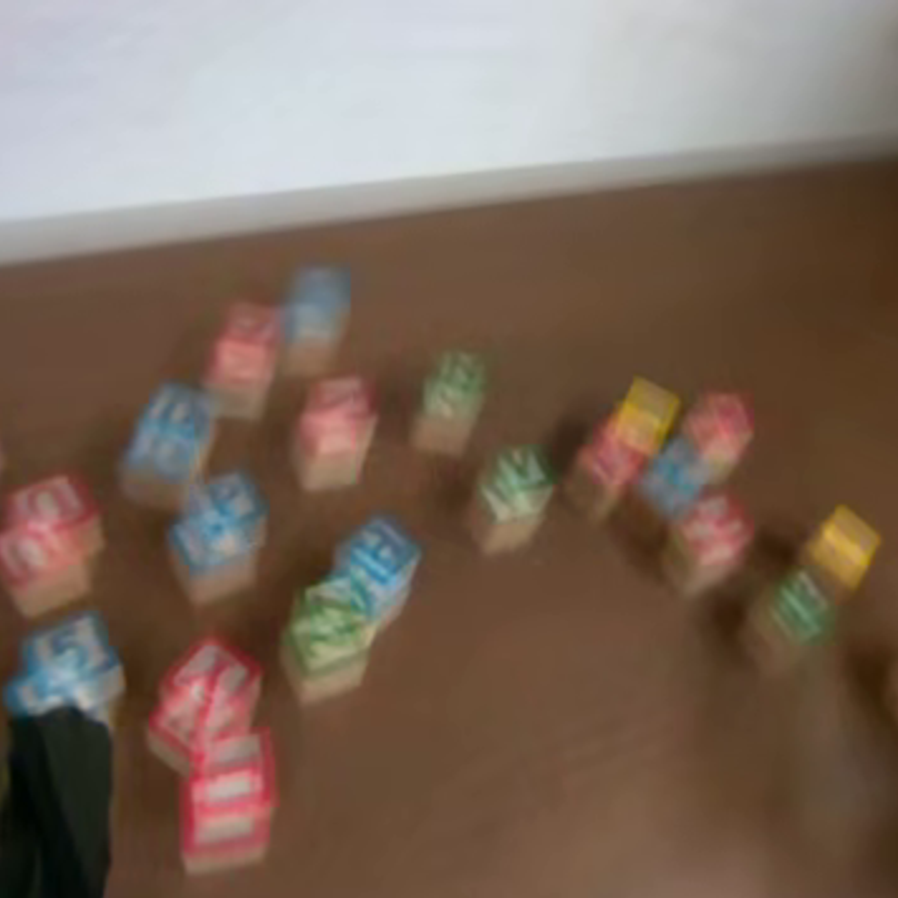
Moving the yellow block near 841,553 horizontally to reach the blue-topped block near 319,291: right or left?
left
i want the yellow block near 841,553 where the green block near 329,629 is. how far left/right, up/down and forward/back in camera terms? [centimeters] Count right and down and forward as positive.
-27.5, +2.1, -10.9
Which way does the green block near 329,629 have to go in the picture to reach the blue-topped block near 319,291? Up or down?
up
